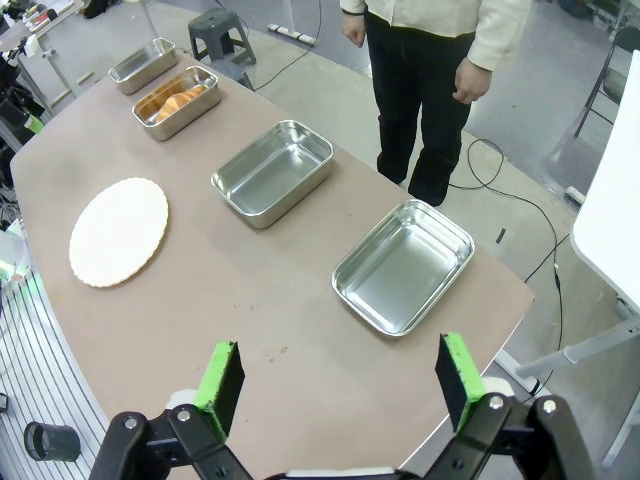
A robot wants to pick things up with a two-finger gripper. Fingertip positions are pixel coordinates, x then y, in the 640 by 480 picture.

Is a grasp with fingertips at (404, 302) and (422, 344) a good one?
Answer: Yes

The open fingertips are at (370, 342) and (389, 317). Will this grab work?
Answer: Yes

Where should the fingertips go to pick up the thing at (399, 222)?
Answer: [[358, 232], [386, 255]]

